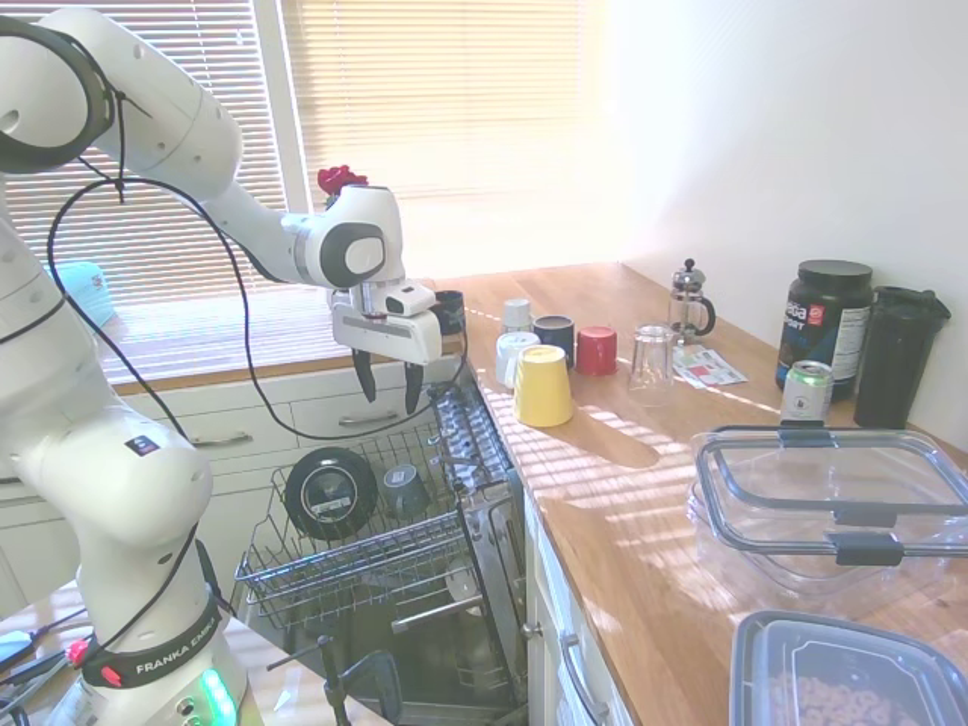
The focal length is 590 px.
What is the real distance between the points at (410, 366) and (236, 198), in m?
0.332
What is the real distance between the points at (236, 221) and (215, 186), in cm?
15.0
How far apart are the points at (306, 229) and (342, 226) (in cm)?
4.9
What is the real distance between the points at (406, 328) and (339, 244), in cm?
17.4
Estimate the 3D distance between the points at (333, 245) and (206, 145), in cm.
20.4
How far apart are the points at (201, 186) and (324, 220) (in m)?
0.189
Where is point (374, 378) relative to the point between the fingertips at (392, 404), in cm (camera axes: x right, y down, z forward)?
-3.2, -4.2, 1.2
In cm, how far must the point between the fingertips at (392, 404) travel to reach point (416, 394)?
5.9
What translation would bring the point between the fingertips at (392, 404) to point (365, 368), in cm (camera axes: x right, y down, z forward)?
-4.3, -6.0, -1.1
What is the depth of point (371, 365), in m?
0.972
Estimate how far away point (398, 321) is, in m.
0.859
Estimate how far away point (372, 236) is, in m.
0.782
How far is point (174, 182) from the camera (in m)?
0.578
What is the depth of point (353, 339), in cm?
94.1
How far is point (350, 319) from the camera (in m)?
0.932
